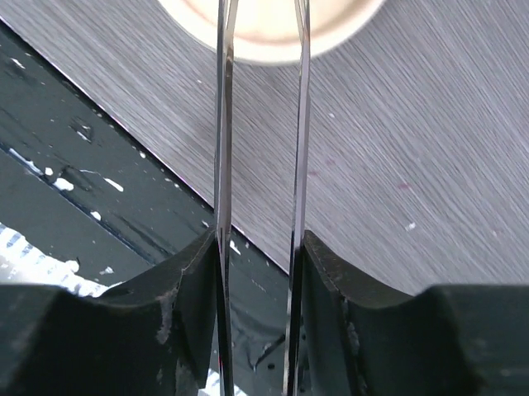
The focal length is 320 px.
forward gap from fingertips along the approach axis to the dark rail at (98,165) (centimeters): 7.5
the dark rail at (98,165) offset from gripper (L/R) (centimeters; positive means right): -11.2
